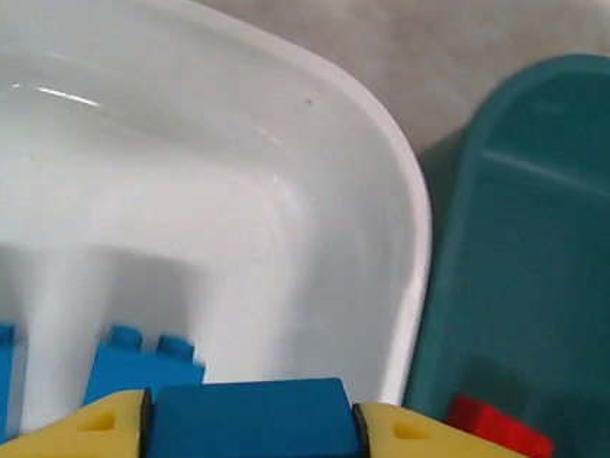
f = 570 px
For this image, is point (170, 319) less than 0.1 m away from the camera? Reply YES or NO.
NO
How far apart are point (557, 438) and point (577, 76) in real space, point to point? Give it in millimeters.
Best guess: 145 mm.
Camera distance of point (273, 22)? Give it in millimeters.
Looks like 217 mm.
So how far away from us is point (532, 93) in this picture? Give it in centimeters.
Somewhere near 18.0 cm.
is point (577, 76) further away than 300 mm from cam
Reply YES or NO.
NO
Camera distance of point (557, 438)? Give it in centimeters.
Roughly 24.0 cm.
